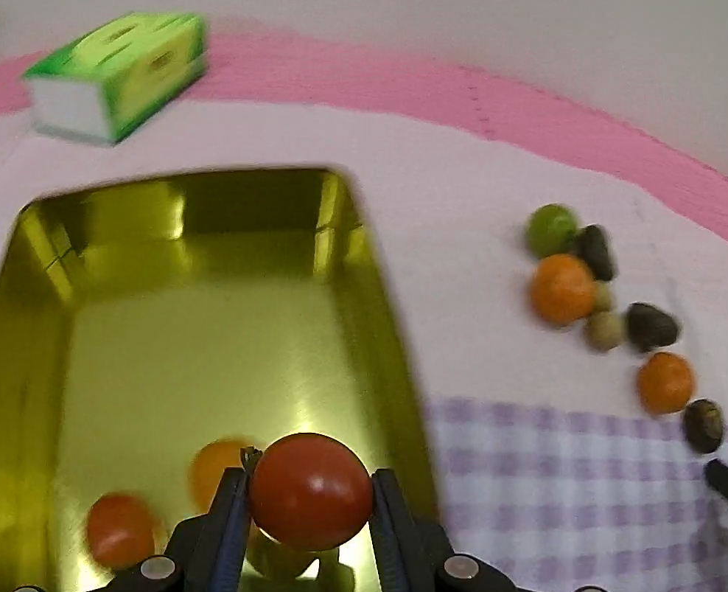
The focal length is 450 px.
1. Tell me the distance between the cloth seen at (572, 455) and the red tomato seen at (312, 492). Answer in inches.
~6.9 inches
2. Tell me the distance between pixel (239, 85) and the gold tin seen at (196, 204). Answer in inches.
~7.7 inches
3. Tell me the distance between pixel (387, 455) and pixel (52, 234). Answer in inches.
~8.3 inches
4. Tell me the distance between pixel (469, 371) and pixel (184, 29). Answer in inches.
~13.3 inches
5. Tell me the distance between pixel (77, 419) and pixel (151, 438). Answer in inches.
~1.5 inches
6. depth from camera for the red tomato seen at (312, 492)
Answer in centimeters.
~9.9 centimeters
